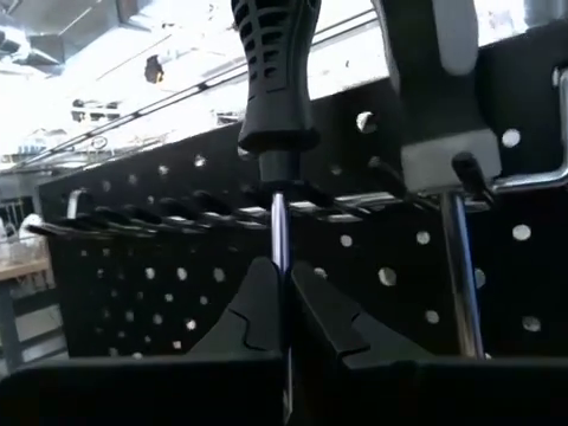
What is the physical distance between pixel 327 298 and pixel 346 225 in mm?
53

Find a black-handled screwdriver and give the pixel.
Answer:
(275, 71)

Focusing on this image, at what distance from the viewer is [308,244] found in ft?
0.460

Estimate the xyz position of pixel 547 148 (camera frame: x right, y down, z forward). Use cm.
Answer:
(6.5, -1.6, 10.0)

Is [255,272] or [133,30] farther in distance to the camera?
[133,30]

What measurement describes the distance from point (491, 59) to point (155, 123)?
500.7cm

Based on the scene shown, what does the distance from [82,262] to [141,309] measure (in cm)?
6.0

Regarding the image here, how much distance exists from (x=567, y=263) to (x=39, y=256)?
2.548 metres

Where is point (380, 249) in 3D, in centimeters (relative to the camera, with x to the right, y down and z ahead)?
(3.1, 1.2, 12.5)

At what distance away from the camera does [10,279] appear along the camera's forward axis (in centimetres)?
201.0

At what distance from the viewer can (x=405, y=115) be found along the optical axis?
11.1 cm

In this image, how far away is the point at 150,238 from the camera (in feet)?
0.632

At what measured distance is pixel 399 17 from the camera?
10.4 centimetres

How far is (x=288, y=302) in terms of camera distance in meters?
0.087

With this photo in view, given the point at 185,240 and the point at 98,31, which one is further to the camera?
the point at 98,31

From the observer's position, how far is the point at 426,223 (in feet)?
0.382

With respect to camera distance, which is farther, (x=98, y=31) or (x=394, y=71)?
(x=98, y=31)

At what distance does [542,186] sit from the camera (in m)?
0.096
